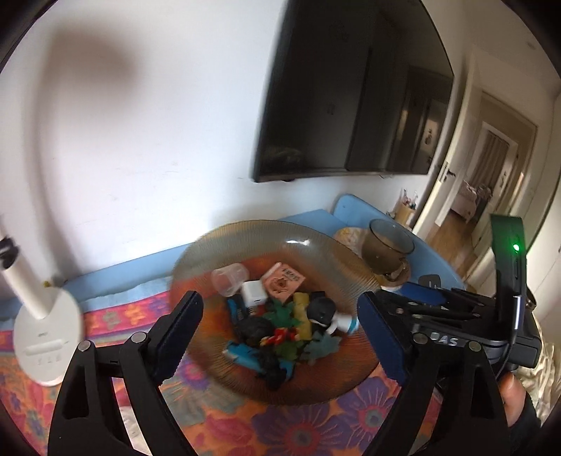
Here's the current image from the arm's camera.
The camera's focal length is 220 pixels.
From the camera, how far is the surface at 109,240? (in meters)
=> 0.267
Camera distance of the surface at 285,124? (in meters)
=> 0.243
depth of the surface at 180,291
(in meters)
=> 0.222
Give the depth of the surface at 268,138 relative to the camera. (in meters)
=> 0.242
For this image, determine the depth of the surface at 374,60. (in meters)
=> 0.249
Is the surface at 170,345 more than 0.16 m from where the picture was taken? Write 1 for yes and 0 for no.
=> 0
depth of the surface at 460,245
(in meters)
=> 2.624
